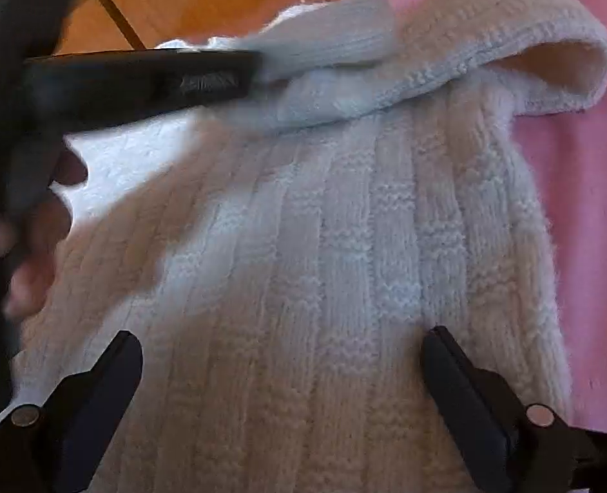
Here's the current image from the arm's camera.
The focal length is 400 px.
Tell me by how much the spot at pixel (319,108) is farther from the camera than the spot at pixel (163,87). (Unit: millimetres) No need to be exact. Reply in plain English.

That's about 68 mm.

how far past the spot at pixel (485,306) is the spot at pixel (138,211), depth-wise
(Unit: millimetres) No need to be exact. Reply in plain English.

The gap is 96 mm.

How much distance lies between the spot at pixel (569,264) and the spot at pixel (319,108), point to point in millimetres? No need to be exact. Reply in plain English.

It comes to 122 mm.

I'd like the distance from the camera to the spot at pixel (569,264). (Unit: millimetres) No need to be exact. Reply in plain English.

Looks like 111 mm.

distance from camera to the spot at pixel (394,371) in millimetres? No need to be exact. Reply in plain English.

Maybe 107 mm.

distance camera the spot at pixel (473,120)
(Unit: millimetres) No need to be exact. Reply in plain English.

Approximately 130 mm.

